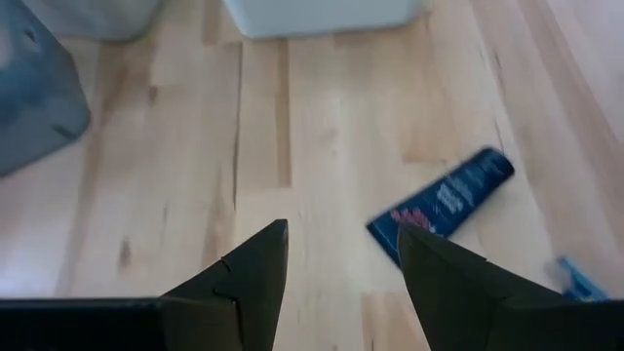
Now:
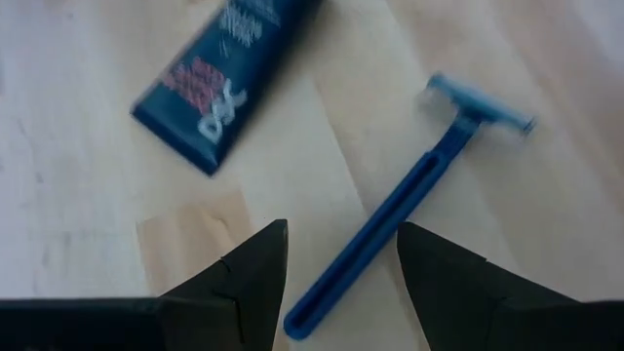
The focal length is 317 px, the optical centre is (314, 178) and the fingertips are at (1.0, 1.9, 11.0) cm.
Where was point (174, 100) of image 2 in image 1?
[396, 227]
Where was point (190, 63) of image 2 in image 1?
[411, 209]
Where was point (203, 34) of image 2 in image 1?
[422, 192]
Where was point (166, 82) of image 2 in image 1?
[392, 214]
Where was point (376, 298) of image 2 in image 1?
out of view
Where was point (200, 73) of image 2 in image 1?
[416, 217]
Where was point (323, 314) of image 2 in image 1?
out of view
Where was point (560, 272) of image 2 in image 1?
out of view
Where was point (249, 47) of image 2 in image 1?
[453, 213]
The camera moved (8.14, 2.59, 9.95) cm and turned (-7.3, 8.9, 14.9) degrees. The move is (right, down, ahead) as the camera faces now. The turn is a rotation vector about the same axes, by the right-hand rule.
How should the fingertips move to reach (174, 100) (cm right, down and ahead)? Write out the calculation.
Match in image 1: (396, 227)
Lens distortion: small
Corrected for the turn = (396, 227) rotated by (7.3, -8.9, -14.9) degrees = (349, 170)
Disparity in x = 349 - 174 = 175 px
Pixels from centre = 349 - 314 = 35 px
Depth = (focal length * move right - pixels from centre * move ahead) / disparity = (317 * 8.14 - 35 * 9.95) / 175 = (2580.38 - 348.25) / 175 = 2232.13 / 175 = 12.8 cm
Right of the camera = (x - centre x) * depth / focal length = (174 - 314) * 12.8 / 317 = -5.7 cm
Down from the camera = (y - centre y) * depth / focal length = (100 - 178) * 12.8 / 317 = -3.1 cm
Offset = (right, down, depth) - fingertips = (-5.7, -3.1, 12.8) - (1.0, 1.9, 11.0) = (-6.7, -5.0, 1.8) cm
Between the fingers? no
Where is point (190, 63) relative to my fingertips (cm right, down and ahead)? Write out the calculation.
Match in image 1: (411, 209)
Lens distortion: small
Corrected for the turn = (411, 209) rotated by (7.3, -8.9, -14.9) degrees = (359, 150)
Disparity in x = 359 - 190 = 169 px
Pixels from centre = 359 - 314 = 45 px
Depth = (focal length * move right - pixels from centre * move ahead) / disparity = (317 * 8.14 - 45 * 9.95) / 169 = (2580.38 - 447.75) / 169 = 2132.63 / 169 = 12.6 cm
Right of the camera = (x - centre x) * depth / focal length = (190 - 314) * 12.6 / 317 = -4.9 cm
Down from the camera = (y - centre y) * depth / focal length = (63 - 178) * 12.6 / 317 = -4.6 cm
Offset = (right, down, depth) - fingertips = (-4.9, -4.6, 12.6) - (1.0, 1.9, 11.0) = (-5.9, -6.5, 1.6) cm
Between the fingers? no
